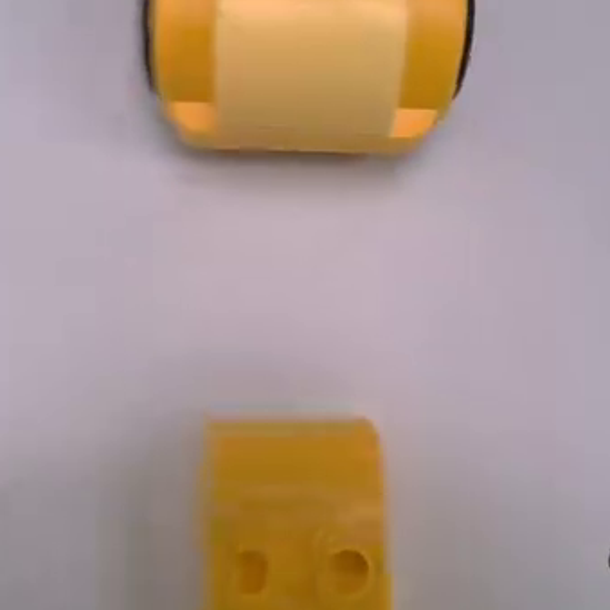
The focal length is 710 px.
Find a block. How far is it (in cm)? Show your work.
Location: (299, 574)
Edge pixels: (206, 570), (390, 567)
Size in the image = √((390 − 206)² + (570 − 567)²) = 184 px
Physical size ≈ 3.0 cm
Depth = focal length × physical size ÷ size in the image = 710 × 3.0 ÷ 184 = 11.6 cm
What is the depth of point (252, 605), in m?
0.114
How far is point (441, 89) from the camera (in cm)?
12.3
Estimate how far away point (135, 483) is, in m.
0.140
